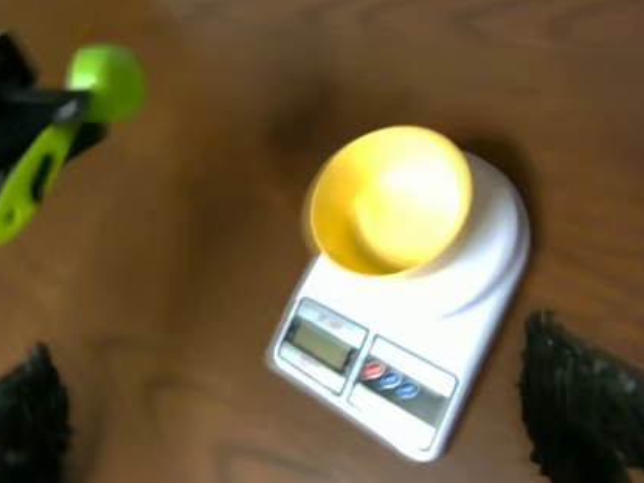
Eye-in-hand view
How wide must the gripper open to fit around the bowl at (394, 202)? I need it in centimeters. 12.1 cm
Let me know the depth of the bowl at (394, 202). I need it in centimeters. 39.8 cm
